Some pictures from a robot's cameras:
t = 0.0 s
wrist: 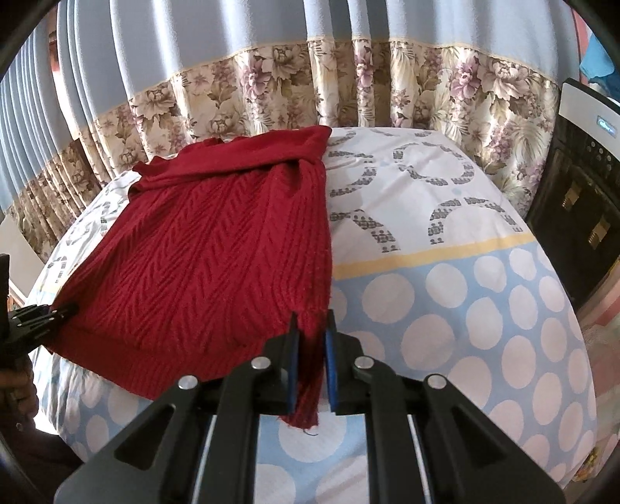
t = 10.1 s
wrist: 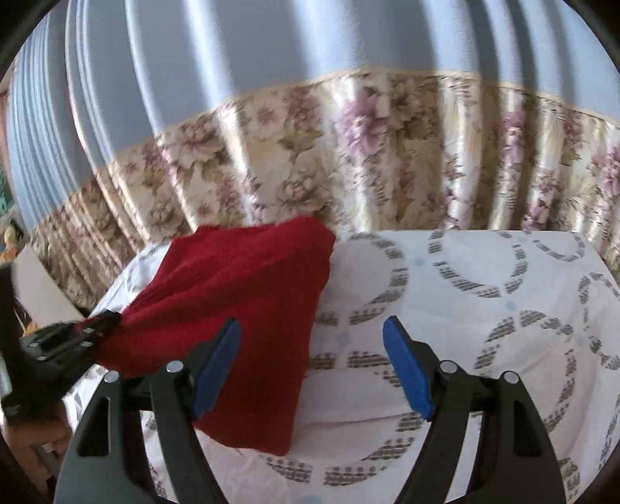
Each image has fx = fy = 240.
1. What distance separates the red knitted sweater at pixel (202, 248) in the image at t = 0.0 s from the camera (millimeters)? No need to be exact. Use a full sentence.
In camera coordinates, the red knitted sweater at pixel (202, 248) in the image at t = 0.0 s has a depth of 254 mm.
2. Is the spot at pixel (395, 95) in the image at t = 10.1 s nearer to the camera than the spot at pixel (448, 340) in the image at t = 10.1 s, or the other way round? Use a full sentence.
Depth-wise, of the spot at pixel (448, 340) in the image at t = 10.1 s and the spot at pixel (395, 95) in the image at t = 10.1 s, the nearer is the spot at pixel (448, 340) in the image at t = 10.1 s.
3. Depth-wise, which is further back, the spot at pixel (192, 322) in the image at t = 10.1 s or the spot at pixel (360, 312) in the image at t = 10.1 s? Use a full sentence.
From the camera's viewpoint, the farther of the spot at pixel (192, 322) in the image at t = 10.1 s and the spot at pixel (360, 312) in the image at t = 10.1 s is the spot at pixel (360, 312) in the image at t = 10.1 s.
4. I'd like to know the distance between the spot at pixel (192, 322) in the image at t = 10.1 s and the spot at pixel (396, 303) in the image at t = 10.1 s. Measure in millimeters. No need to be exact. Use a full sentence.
The straight-line distance between the spot at pixel (192, 322) in the image at t = 10.1 s and the spot at pixel (396, 303) in the image at t = 10.1 s is 212 mm.
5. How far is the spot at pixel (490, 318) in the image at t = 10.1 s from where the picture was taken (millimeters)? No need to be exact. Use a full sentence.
The spot at pixel (490, 318) in the image at t = 10.1 s lies at roughly 202 mm from the camera.
